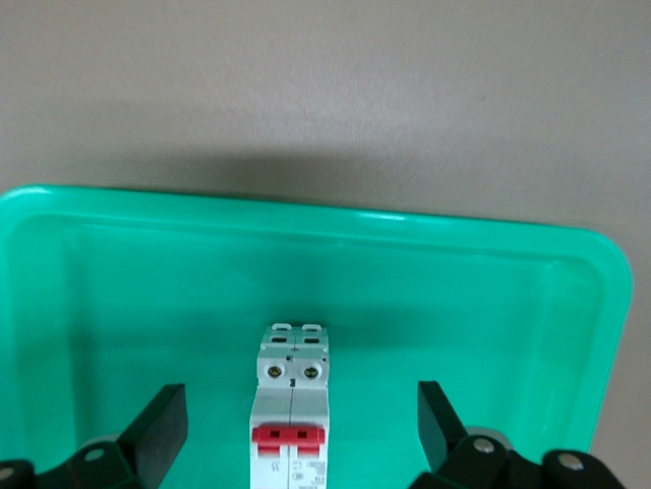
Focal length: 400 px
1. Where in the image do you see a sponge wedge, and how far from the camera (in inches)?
I'd need a view that shows the sponge wedge, and this one doesn't.
